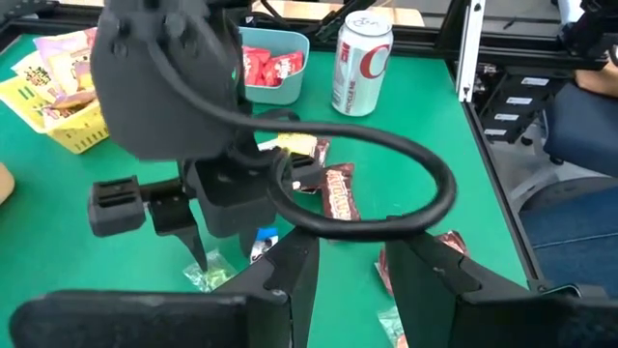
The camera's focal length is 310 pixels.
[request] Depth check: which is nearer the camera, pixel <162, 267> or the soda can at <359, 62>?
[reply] Pixel <162, 267>
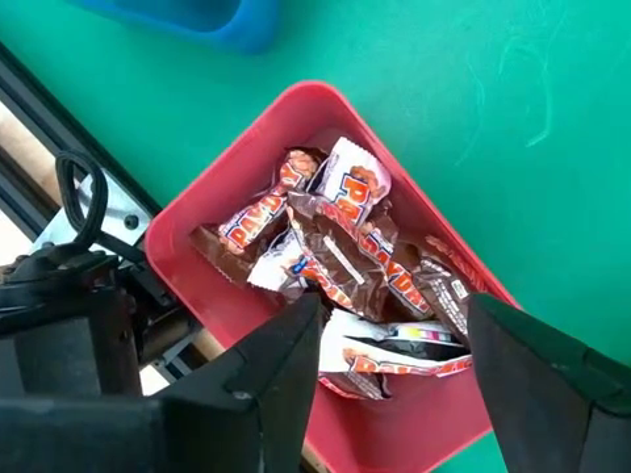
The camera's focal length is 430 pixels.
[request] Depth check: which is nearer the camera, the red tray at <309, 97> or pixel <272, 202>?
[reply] The red tray at <309, 97>
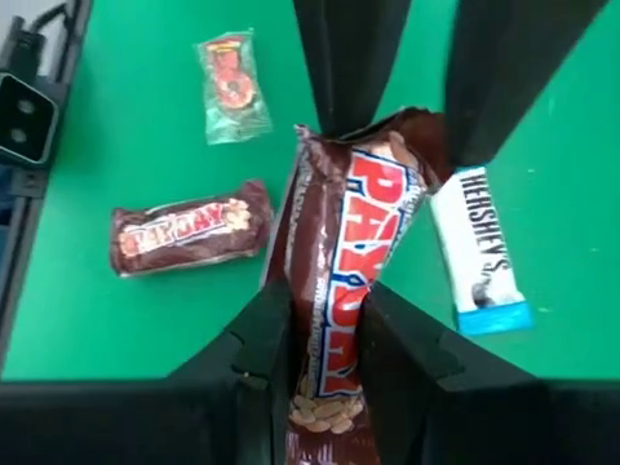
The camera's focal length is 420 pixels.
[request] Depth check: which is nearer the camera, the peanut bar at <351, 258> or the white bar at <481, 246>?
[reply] The peanut bar
